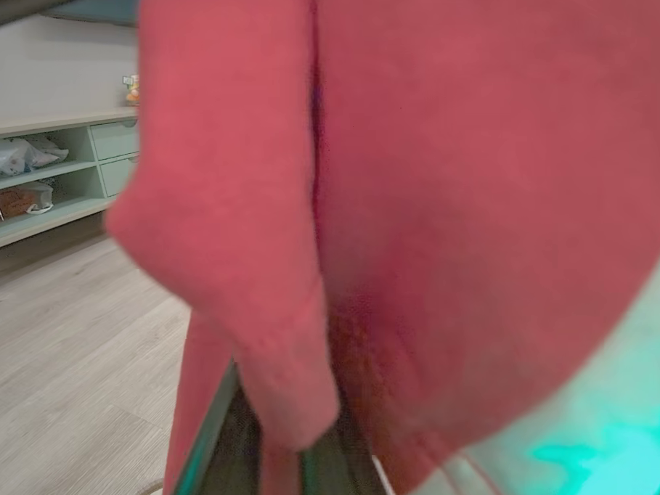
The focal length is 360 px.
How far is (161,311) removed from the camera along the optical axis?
3.460ft

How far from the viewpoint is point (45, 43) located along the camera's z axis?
1440 millimetres

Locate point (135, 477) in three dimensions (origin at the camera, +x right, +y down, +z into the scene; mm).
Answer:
(-343, 410, 597)

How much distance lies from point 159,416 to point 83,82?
1701mm

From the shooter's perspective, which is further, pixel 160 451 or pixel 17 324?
pixel 17 324

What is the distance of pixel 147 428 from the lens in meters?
0.687

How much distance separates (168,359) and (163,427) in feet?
0.671

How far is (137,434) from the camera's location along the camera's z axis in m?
0.672

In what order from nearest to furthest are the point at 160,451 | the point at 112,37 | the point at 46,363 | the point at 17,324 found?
the point at 160,451 → the point at 46,363 → the point at 17,324 → the point at 112,37

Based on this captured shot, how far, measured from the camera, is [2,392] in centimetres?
73.5

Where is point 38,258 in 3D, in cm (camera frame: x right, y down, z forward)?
(-120.0, 4.7, 134.6)

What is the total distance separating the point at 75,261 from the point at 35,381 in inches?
27.46

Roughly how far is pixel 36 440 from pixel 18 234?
850 mm

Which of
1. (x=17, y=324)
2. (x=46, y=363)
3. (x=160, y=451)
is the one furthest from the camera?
(x=17, y=324)

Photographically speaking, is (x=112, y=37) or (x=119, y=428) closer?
(x=119, y=428)

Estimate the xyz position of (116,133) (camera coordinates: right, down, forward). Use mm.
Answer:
(-896, -484, 1432)

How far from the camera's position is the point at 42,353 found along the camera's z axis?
2.820 ft

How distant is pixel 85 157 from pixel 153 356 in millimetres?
975

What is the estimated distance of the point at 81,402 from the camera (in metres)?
0.730

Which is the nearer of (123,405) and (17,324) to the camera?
(123,405)

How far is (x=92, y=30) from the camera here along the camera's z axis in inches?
64.83

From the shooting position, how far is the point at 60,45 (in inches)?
59.44

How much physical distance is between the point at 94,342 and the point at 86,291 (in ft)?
1.040
